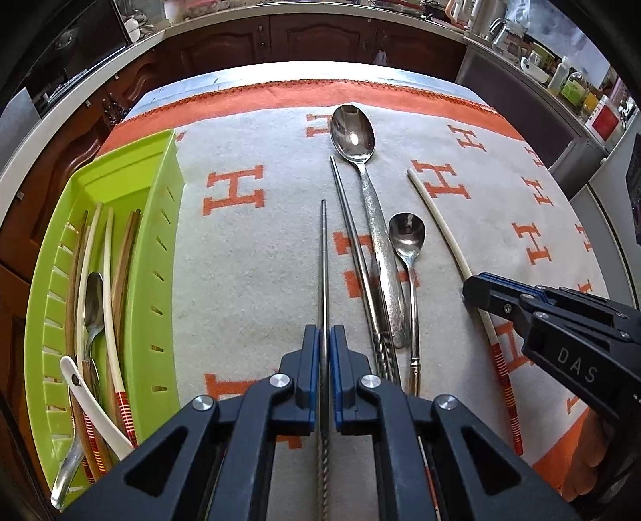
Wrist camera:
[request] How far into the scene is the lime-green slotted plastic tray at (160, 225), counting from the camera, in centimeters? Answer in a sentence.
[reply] The lime-green slotted plastic tray at (160, 225) has a depth from the camera of 12.3 centimeters.
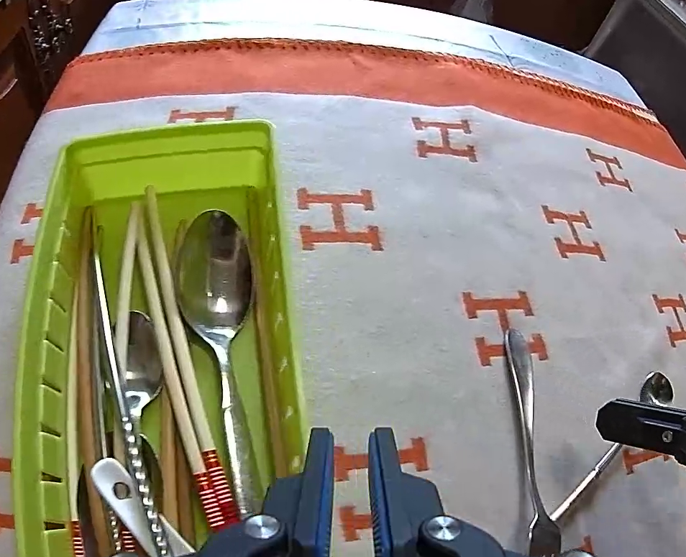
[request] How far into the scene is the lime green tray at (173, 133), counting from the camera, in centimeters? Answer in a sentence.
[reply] The lime green tray at (173, 133) has a depth from the camera of 21.6 centimeters.
